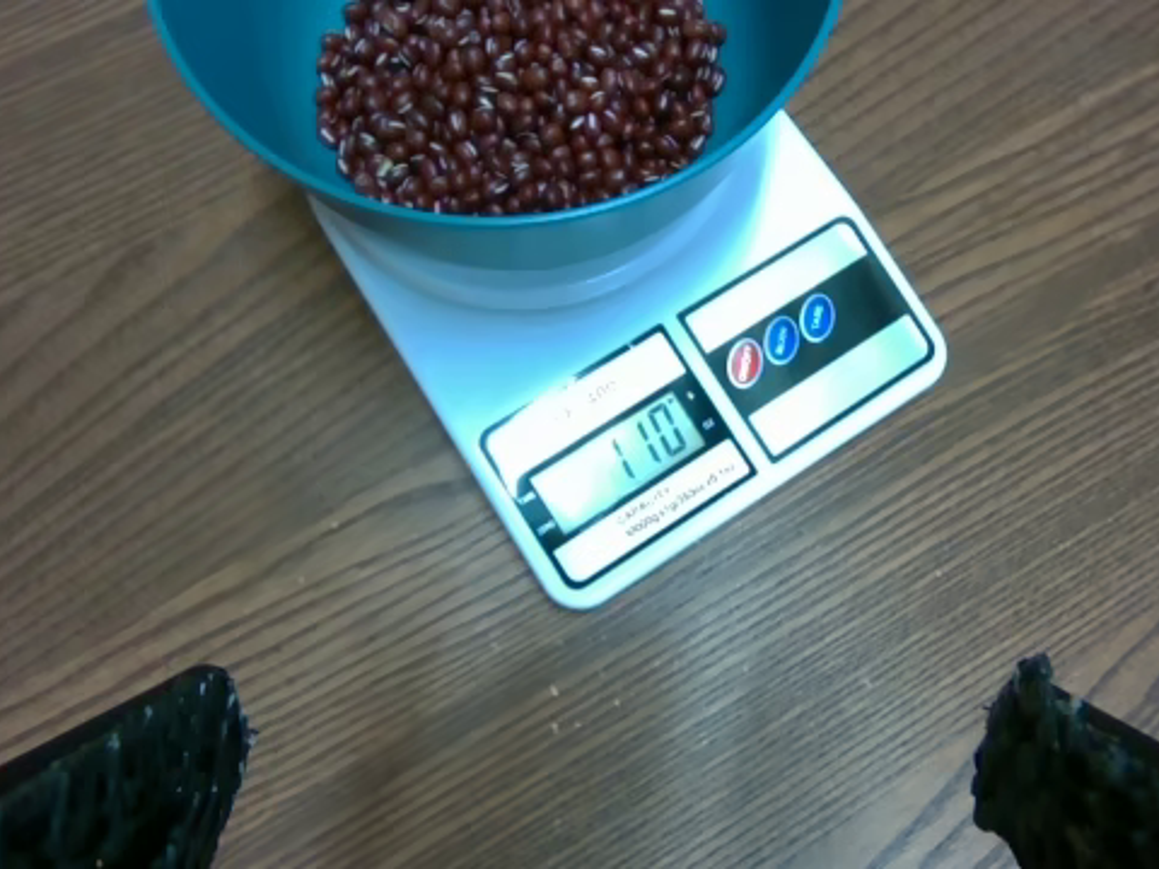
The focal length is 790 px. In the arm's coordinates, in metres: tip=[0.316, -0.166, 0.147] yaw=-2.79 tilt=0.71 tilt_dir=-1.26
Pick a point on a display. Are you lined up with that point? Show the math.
Display: at (650, 442)
Spot straight below the gripper: (609, 670)
Error right in the picture ≈ 0.012 m
Error up in the picture ≈ 0.067 m
Picture right, in the arm's axes = (cos(yaw), sin(yaw)) = (cos(-2.79), sin(-2.79)) = (-0.939, -0.344)
Picture up, in the arm's axes = (-sin(yaw), cos(yaw)) = (0.344, -0.939)
Move = error right × picture right + error up × picture up = 0.012 × (-0.939, -0.344) + 0.067 × (0.344, -0.939) = (0.012, -0.067) m
Target = tip + move = (0.316, -0.166) + (0.012, -0.067) = (0.328, -0.233) m
Distance to move = √(0.012² + (-0.067)²) = 0.068 m
Lined up (within 0.02 m)? 0.068 ≥ 0.02, so no
